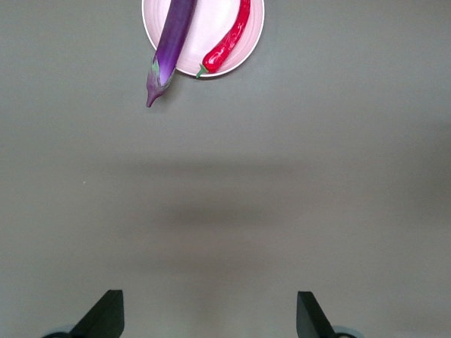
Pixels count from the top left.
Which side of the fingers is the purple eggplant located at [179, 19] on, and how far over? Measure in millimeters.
left by 69 millimeters
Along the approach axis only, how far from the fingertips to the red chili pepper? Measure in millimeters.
347 millimeters
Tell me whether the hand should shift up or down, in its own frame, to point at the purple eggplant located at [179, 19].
up
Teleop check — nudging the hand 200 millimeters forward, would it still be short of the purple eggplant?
yes
